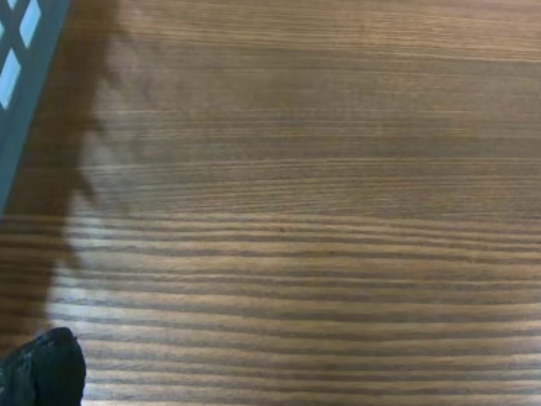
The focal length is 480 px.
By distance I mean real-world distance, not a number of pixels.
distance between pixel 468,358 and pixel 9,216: 22.8 centimetres.
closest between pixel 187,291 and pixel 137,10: Pixel 187,291.
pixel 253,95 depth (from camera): 28.2 centimetres.
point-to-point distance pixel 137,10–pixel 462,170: 22.7 centimetres.
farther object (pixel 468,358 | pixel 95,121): Pixel 95,121.
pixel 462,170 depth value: 26.2 centimetres.
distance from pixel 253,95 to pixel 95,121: 8.8 centimetres.
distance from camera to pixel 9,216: 24.2 centimetres.
